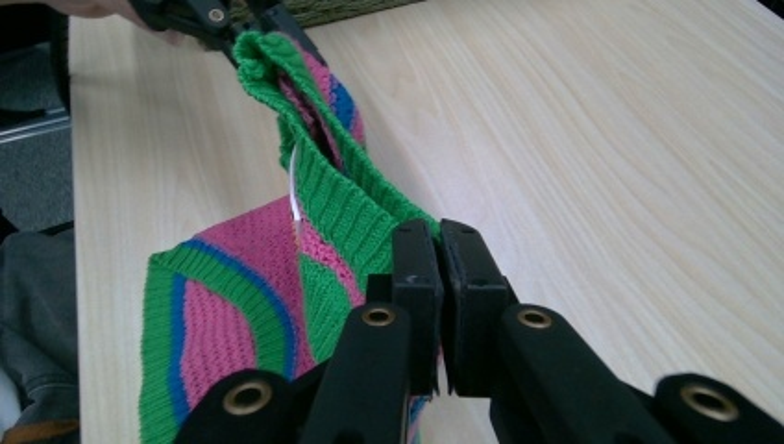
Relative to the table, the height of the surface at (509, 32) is 0.0 centimeters.
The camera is 22.9 centimeters above the table.
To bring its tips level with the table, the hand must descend 12.8 centimeters.
